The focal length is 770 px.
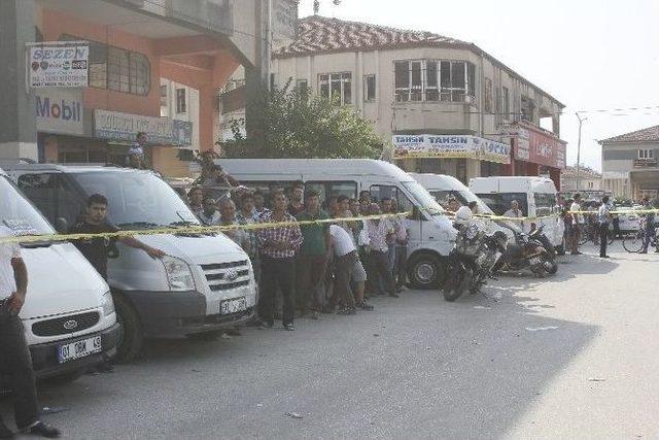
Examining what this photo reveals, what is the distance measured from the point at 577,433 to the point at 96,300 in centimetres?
384

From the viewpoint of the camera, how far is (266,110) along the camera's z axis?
2023 cm

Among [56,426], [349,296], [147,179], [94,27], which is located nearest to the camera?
[56,426]

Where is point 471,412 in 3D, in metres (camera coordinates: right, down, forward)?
(1.09, 1.48, 5.89)

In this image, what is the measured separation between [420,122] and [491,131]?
5.58m

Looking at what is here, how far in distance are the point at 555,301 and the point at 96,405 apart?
8273 mm

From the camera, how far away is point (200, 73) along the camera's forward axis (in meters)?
24.0

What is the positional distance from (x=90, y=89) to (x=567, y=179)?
6810 cm

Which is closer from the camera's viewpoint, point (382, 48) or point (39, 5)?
point (39, 5)

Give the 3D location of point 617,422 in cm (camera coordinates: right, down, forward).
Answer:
(210, 148, 560)

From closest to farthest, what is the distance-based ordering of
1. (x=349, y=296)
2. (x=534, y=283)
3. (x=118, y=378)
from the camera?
(x=118, y=378), (x=349, y=296), (x=534, y=283)

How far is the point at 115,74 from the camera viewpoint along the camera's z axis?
2030 centimetres

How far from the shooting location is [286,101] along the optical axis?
20.7m

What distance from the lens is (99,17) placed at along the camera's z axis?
1872cm

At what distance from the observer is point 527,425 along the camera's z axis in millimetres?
5562

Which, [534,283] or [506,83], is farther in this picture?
[506,83]

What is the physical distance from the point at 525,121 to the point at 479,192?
984 inches

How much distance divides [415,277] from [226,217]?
558 centimetres

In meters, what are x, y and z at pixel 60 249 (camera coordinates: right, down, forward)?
(-2.28, 0.25, 6.49)

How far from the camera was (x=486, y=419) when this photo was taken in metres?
5.70

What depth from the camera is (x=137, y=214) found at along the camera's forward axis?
27.5 feet

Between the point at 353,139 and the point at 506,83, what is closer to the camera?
the point at 353,139

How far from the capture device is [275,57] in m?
37.8
